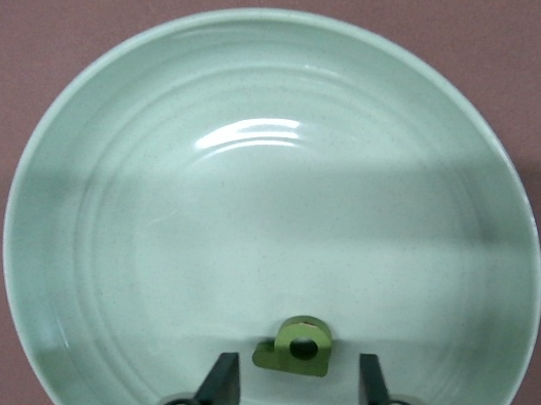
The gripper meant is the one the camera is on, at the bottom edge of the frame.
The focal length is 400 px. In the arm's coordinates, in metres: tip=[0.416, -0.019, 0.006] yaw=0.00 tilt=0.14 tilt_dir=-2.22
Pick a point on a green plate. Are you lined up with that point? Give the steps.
Green plate: at (268, 194)
Spot straight below the gripper: (301, 375)
Offset right in the picture ≈ -0.010 m
Offset up in the picture ≈ 0.080 m
Picture right, in the arm's axes = (cos(yaw), sin(yaw)) = (cos(0.00), sin(0.00)) = (1.000, 0.000)
Picture up, in the arm's axes = (-sin(yaw), cos(yaw)) = (0.000, 1.000)
Move = offset right × picture right + offset up × picture up = -0.010 × (1.000, 0.000) + 0.080 × (0.000, 1.000) = (-0.010, 0.080) m
Target = tip + move = (0.416, -0.019) + (-0.010, 0.080) = (0.406, 0.061) m
Distance to move = √((-0.010)² + 0.080²) = 0.081 m
Lined up (within 0.02 m)? 0.081 ≥ 0.02, so no
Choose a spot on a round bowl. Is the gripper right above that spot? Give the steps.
Round bowl: at (268, 235)
Spot straight below the gripper: (301, 375)
Offset right in the picture ≈ -0.011 m
Offset up in the picture ≈ 0.064 m
Picture right, in the arm's axes = (cos(yaw), sin(yaw)) = (cos(0.00), sin(0.00)) = (1.000, 0.000)
Picture up, in the arm's axes = (-sin(yaw), cos(yaw)) = (0.000, 1.000)
Move = offset right × picture right + offset up × picture up = -0.011 × (1.000, 0.000) + 0.064 × (0.000, 1.000) = (-0.011, 0.064) m
Target = tip + move = (0.416, -0.019) + (-0.011, 0.064) = (0.405, 0.045) m
Distance to move = √((-0.011)² + 0.064²) = 0.065 m
Lined up (within 0.02 m)? 0.065 ≥ 0.02, so no
